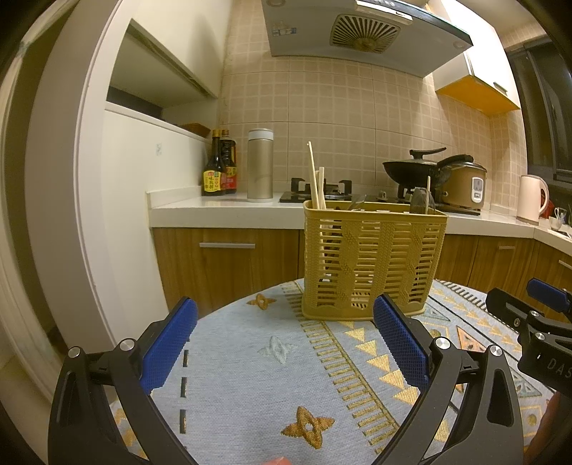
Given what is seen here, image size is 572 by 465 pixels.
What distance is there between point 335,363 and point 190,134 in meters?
0.83

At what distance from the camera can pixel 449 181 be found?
860 mm

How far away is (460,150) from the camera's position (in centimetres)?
94.5

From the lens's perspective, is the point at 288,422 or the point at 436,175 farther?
the point at 436,175

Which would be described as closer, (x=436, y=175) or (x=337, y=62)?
(x=436, y=175)

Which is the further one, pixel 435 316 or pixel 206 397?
pixel 435 316

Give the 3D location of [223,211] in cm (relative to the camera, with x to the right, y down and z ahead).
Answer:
(-14.5, -6.0, 49.4)

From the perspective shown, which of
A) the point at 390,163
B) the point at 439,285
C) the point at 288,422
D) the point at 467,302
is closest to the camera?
the point at 288,422

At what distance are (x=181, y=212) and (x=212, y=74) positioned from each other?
2.523 ft

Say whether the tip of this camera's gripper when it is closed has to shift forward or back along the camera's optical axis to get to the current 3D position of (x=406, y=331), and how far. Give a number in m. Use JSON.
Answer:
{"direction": "back", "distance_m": 0.055}

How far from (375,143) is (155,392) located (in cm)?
119.6

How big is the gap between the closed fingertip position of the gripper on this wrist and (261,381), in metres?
0.12

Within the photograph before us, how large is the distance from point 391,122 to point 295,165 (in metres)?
0.57

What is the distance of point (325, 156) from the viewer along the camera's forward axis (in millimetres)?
1010

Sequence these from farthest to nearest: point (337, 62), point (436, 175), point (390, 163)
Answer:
point (337, 62)
point (390, 163)
point (436, 175)

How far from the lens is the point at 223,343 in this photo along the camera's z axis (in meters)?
0.23

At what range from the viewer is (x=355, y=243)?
23.7 centimetres

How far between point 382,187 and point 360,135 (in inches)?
11.34

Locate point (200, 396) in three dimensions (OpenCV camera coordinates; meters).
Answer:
(-0.079, 0.146, 0.152)

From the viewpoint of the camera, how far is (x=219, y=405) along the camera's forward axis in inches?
5.75

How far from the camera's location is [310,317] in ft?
0.90

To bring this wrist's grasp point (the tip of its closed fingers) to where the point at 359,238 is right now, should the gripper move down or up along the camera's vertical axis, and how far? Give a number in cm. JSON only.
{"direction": "up", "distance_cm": 3.4}

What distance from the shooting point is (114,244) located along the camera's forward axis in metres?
0.37

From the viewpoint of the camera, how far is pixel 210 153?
3.024ft

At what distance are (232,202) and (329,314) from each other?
0.42 metres

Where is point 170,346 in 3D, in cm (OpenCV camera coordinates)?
(-5.0, 4.7, 7.7)

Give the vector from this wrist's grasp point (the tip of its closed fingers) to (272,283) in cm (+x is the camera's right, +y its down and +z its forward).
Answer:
(-3.4, 8.0, 42.0)
